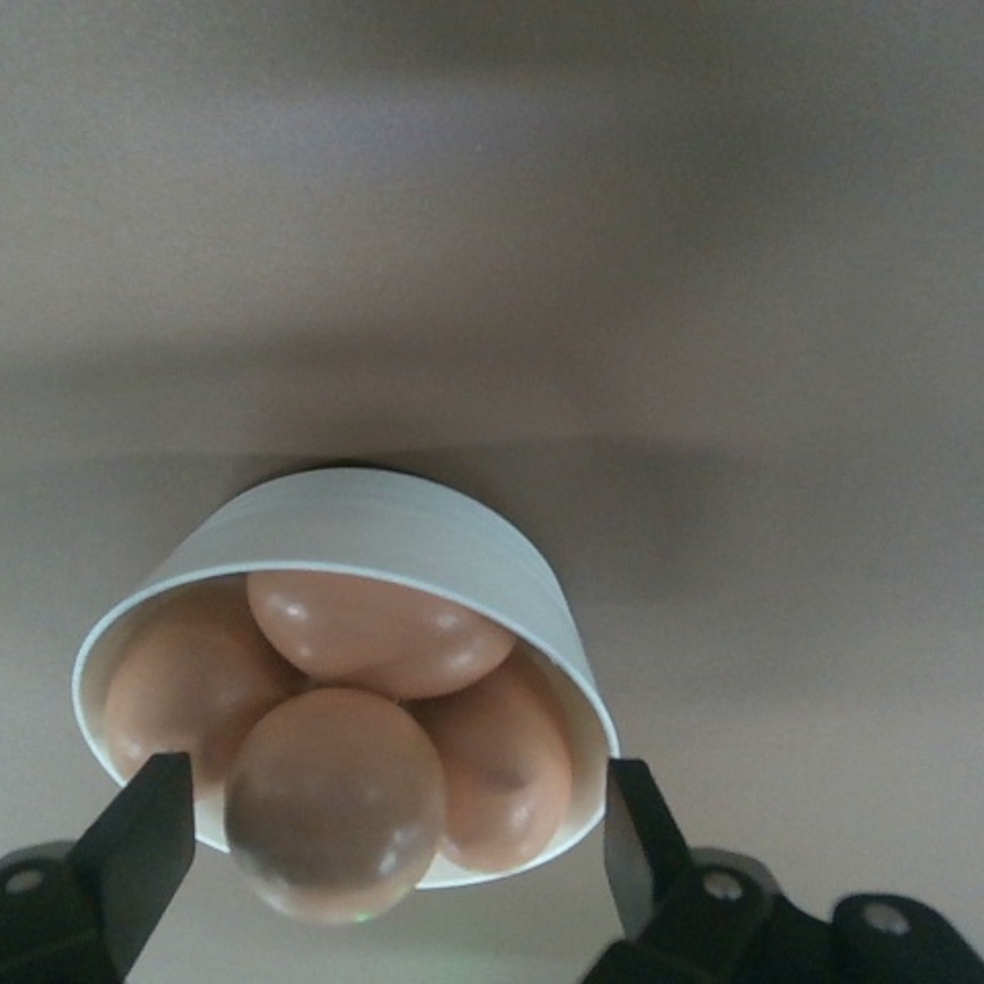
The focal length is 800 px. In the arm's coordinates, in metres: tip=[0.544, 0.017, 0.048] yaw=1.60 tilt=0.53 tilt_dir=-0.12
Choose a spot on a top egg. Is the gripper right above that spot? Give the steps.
Top egg: pixel (337, 804)
Where the gripper would land: (406, 783)
Error right in the image: about -0.009 m
Error up in the image: about 0.018 m, ignoring height (the point only appears below the landing spot because of the viewpoint)
Image right, in the arm's axes = (cos(yaw), sin(yaw)) = (cos(1.60), sin(1.60)) = (-0.029, 1.000)
Image up, in the arm's axes = (-sin(yaw), cos(yaw)) = (-1.000, -0.029)
Move = error right * image right + error up * image up = -0.009 * (-0.029, 1.000) + 0.018 * (-1.000, -0.029) = (-0.018, -0.010) m
New position = tip + move = (0.544, 0.017) + (-0.018, -0.010) = (0.526, 0.007) m
Length of the move = sqrt((-0.018)^2 + (-0.010)^2) = 0.021 m
Lined up (within 0.02 m)? 0.021 >= 0.02, so no
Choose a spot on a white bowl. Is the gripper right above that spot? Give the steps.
White bowl: pixel (392, 534)
Where the gripper would land: (406, 783)
Error right in the image: about -0.004 m
Error up in the image: about 0.049 m
Image right, in the arm's axes = (cos(yaw), sin(yaw)) = (cos(1.60), sin(1.60)) = (-0.029, 1.000)
Image up, in the arm's axes = (-sin(yaw), cos(yaw)) = (-1.000, -0.029)
Move = error right * image right + error up * image up = -0.004 * (-0.029, 1.000) + 0.049 * (-1.000, -0.029) = (-0.049, -0.005) m
New position = tip + move = (0.544, 0.017) + (-0.049, -0.005) = (0.495, 0.012) m
Length of the move = sqrt((-0.049)^2 + (-0.005)^2) = 0.049 m
Lined up (within 0.02 m)? 0.049 >= 0.02, so no
